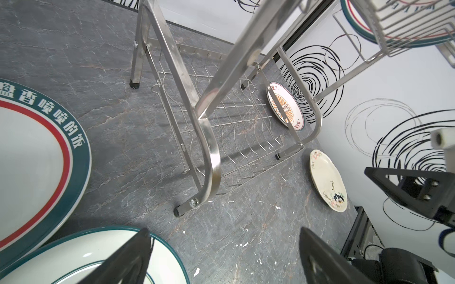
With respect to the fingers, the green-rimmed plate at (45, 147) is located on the left.
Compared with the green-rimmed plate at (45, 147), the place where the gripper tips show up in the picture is lower.
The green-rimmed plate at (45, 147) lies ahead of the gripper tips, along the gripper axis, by 11 centimetres.
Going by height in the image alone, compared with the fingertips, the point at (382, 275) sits lower.
